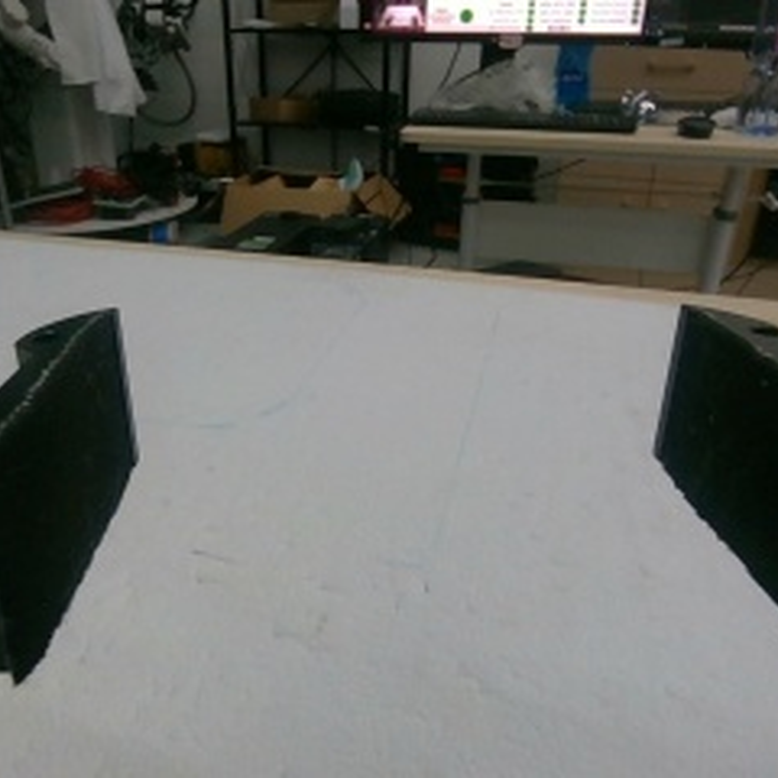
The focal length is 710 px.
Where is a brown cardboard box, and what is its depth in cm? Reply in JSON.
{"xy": [270, 189], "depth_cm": 260.2}
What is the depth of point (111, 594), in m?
0.186
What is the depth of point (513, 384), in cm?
29.8
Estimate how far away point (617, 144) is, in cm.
124.6
